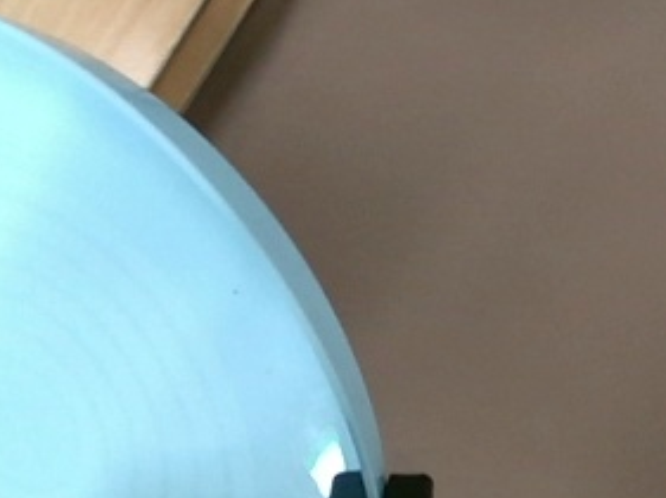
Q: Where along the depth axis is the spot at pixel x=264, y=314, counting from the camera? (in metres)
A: approx. 0.164 meters
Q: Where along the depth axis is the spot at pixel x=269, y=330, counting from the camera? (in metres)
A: approx. 0.165 meters
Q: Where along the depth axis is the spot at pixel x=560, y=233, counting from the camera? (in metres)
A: approx. 0.533 meters
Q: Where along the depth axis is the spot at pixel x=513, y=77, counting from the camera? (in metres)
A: approx. 0.498 meters
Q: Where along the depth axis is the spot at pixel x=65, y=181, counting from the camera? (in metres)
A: approx. 0.170 meters
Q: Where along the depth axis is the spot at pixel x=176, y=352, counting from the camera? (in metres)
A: approx. 0.177 meters
